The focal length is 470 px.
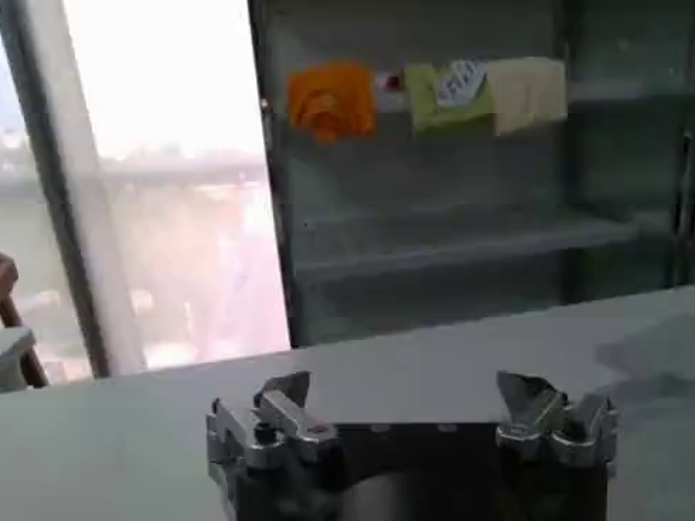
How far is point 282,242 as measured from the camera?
141.5 centimetres

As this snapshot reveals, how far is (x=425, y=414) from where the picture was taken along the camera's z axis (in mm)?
400

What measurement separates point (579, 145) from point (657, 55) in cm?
36.4

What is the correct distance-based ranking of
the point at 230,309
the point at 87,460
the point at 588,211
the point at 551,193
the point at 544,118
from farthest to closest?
1. the point at 230,309
2. the point at 551,193
3. the point at 588,211
4. the point at 544,118
5. the point at 87,460

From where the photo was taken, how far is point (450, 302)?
1.535m

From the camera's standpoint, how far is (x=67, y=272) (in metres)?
1.608

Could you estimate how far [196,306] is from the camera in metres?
1.682

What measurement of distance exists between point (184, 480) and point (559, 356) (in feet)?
1.201

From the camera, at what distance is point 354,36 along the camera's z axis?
134.7 centimetres

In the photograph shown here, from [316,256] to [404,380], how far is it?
2.318ft

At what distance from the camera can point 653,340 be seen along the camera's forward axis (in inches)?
18.90

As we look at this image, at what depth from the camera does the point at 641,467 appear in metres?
0.312

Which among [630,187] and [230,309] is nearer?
[630,187]

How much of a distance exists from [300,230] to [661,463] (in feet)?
3.896

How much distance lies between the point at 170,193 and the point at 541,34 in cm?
128.7

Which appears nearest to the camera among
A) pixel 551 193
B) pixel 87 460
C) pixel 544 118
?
pixel 87 460

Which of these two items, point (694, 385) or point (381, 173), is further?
point (381, 173)

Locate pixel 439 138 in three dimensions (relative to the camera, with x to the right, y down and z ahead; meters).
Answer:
(0.284, -0.376, 1.424)

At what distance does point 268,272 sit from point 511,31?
3.636 ft

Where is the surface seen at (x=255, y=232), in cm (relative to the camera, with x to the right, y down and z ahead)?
(-31.3, -9.5, 162.8)

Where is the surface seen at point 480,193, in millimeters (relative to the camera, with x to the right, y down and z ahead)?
(432, -218, 1491)

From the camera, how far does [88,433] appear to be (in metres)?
0.424

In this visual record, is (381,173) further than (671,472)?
Yes
